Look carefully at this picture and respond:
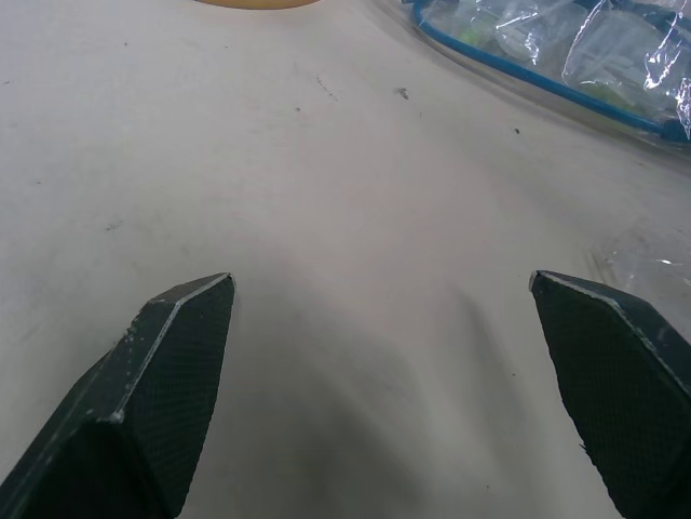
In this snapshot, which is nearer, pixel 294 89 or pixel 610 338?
pixel 610 338

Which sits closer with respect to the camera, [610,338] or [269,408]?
[610,338]

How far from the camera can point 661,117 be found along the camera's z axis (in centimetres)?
20.3

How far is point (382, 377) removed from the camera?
0.11 m

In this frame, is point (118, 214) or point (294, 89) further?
point (294, 89)

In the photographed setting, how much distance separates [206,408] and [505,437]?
0.07 meters

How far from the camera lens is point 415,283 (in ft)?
0.43

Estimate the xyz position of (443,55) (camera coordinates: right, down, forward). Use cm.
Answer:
(5.2, -11.1, 22.7)

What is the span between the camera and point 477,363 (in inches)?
4.66

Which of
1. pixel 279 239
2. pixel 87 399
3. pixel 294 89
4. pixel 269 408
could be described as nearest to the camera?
pixel 87 399

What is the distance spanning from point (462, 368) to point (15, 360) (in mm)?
110

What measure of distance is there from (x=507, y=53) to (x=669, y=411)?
0.696ft

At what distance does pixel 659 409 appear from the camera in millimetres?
63

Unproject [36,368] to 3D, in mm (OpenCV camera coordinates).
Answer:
(-71, 24, 96)

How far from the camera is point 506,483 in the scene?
10.0cm

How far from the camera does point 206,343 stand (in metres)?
0.08

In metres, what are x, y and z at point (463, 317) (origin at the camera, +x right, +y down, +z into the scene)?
(0.035, 0.016, 0.127)

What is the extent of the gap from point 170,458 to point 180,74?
15.8cm

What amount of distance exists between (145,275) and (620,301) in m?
0.11

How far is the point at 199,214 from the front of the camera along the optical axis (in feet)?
0.43

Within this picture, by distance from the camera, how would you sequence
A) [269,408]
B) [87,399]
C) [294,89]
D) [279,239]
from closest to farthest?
[87,399]
[269,408]
[279,239]
[294,89]

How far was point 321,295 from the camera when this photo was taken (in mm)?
123

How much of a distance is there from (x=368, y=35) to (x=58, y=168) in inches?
6.69
